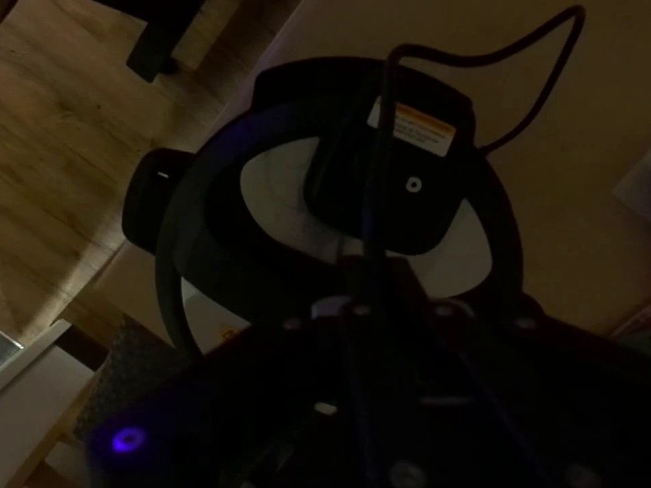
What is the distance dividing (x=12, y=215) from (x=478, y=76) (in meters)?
1.372

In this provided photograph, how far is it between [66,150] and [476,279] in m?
1.315

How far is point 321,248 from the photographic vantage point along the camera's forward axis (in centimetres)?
32.8

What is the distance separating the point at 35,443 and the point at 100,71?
92.3 cm

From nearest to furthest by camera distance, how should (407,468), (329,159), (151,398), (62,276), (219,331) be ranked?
(407,468) → (151,398) → (329,159) → (219,331) → (62,276)

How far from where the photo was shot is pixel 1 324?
4.896ft

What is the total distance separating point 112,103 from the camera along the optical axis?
1289 millimetres

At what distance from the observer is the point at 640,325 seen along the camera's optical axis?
61.8 cm

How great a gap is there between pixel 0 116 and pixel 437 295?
1.421 meters

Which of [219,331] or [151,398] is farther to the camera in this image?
[219,331]

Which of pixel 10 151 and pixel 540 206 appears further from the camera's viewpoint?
pixel 10 151

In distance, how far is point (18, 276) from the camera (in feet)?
4.740

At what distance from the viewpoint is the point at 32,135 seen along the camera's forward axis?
1319mm

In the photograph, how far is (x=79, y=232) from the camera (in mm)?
1397

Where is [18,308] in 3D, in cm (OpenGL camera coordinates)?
(-95.0, -19.9, -147.4)

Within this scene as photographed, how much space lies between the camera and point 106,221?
4.544ft

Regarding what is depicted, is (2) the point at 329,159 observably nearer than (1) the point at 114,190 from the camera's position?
Yes

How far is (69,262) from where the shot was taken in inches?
56.13

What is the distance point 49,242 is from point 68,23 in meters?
0.610

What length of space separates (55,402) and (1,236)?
1.780 ft

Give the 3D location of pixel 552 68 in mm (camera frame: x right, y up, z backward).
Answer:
(236, 185, -542)

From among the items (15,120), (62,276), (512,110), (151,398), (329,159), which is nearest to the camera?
(151,398)

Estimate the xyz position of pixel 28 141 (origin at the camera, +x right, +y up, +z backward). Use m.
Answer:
(-0.823, 0.285, -1.324)
